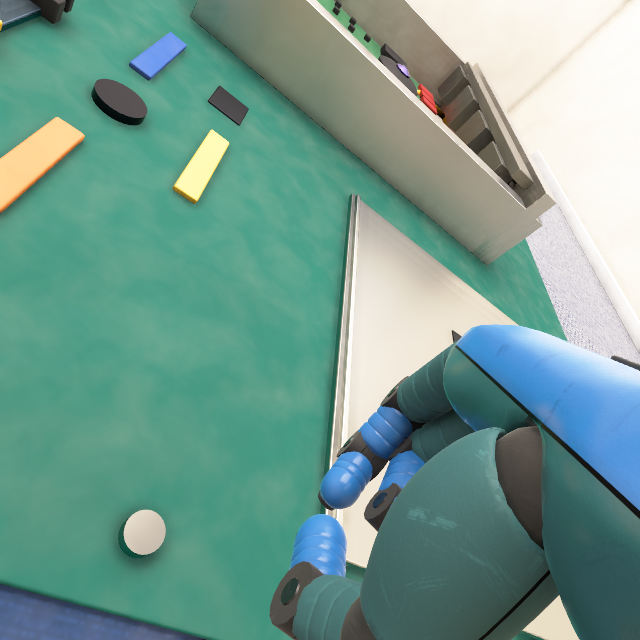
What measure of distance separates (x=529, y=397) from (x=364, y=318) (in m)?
0.404

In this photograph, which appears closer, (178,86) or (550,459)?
(550,459)

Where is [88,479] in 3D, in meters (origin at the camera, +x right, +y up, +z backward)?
(-0.123, -0.085, -0.245)

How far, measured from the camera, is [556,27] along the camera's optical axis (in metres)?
2.583

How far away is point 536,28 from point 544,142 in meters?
0.719

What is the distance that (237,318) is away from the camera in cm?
38.1

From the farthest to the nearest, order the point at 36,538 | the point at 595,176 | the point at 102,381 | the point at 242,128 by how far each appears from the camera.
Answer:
the point at 595,176
the point at 242,128
the point at 102,381
the point at 36,538

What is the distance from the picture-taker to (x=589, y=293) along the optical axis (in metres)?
1.384

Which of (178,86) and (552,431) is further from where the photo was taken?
(178,86)

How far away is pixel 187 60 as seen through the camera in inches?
22.39

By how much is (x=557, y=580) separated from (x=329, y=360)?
0.362m

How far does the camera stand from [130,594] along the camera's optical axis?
0.229 metres

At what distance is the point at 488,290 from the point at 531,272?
12.84 inches

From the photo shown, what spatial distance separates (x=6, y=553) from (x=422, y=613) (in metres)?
0.211

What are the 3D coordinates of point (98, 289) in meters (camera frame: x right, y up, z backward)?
(-0.150, 0.021, -0.312)

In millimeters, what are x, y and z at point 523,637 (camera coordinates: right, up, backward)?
(172, -269, -391)

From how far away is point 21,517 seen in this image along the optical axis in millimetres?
218

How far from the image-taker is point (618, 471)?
0.060 metres

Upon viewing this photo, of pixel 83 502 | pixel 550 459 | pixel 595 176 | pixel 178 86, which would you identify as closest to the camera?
pixel 550 459

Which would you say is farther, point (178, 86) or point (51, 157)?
point (178, 86)

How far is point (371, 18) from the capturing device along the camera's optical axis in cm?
123.3

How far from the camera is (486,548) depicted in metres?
0.074

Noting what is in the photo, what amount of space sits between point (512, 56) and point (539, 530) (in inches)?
127.92
